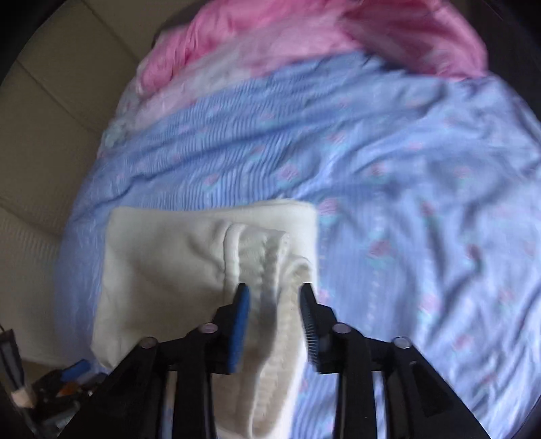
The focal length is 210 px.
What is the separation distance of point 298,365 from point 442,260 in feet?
0.494

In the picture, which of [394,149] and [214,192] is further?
[214,192]

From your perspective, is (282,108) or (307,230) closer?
(307,230)

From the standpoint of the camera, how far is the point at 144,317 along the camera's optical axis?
0.609 feet

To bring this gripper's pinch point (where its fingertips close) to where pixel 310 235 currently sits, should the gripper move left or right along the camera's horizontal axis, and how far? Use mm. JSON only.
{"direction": "right", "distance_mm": 29}

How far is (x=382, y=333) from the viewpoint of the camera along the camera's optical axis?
5.62 inches

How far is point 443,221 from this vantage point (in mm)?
149

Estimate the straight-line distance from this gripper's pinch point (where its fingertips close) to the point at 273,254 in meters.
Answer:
0.024

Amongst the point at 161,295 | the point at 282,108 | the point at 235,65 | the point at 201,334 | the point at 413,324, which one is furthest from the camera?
the point at 235,65

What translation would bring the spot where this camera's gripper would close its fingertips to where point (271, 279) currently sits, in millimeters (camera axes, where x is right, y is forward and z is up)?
(-2, 7, 5)

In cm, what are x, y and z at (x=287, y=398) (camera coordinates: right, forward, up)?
(0.9, 10.6, -11.0)

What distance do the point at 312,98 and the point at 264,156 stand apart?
0.365 feet

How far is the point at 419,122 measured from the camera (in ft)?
0.584

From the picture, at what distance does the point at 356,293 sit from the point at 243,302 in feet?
0.361

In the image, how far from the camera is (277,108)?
0.821ft

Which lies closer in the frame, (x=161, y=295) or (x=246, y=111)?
(x=161, y=295)

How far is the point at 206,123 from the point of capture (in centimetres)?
31.3

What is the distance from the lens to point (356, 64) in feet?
0.838

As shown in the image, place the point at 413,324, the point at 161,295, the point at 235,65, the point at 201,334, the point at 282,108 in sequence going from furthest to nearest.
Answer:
the point at 235,65
the point at 282,108
the point at 161,295
the point at 413,324
the point at 201,334

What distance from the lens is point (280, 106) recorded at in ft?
0.826

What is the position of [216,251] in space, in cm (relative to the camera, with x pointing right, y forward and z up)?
(-4.3, 15.4, -1.4)

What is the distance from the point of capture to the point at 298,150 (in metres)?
0.229

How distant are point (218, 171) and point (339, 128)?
163mm

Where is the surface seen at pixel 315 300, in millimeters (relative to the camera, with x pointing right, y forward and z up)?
(21, 99, -34)

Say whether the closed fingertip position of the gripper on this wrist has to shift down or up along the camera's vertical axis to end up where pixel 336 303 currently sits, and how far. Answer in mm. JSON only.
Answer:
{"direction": "down", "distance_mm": 25}

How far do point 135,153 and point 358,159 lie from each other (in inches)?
18.04

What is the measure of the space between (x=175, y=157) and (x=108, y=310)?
0.857 feet
